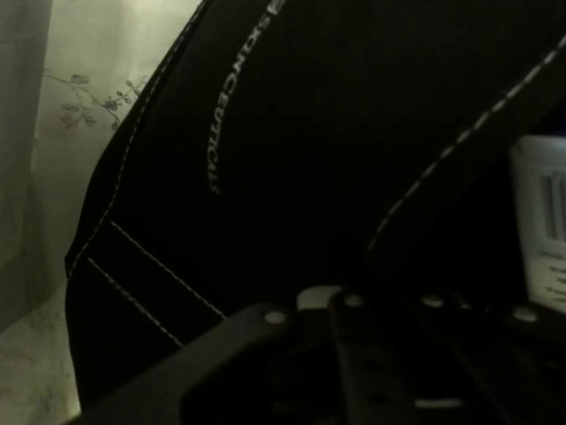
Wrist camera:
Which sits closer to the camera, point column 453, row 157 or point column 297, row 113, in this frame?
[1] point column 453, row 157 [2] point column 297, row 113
1
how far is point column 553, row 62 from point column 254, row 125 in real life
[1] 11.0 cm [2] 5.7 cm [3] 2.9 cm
1
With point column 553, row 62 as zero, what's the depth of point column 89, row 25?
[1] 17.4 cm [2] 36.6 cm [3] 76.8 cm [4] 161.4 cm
1
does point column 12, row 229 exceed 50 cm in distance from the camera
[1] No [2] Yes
1
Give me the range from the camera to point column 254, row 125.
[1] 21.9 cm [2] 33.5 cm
1
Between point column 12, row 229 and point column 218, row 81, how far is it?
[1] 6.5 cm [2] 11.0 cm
2
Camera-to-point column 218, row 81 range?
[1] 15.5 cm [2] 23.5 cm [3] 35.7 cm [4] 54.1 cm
2
